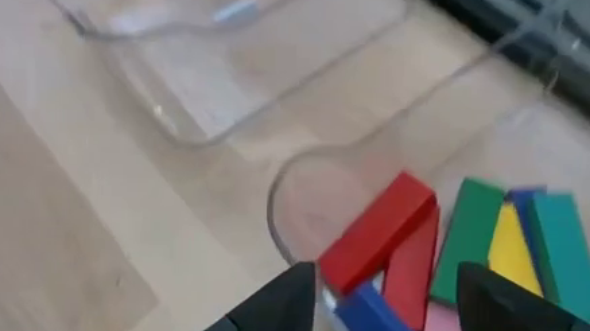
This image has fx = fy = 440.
Operator: What's the z-distance of the red bar near (356, 256) from the camera?
a. 0.514 meters
b. 0.239 meters
Robot: b. 0.239 meters
Operator: Compute the distance from the fingertips to the green bar near (478, 199).
a. 0.158 meters
b. 0.094 meters
Robot: a. 0.158 meters
Operator: If the jaws kept going straight ahead, would they pass within 0.03 meters of the red bar near (356, 256)?
a. Yes
b. No
Robot: b. No
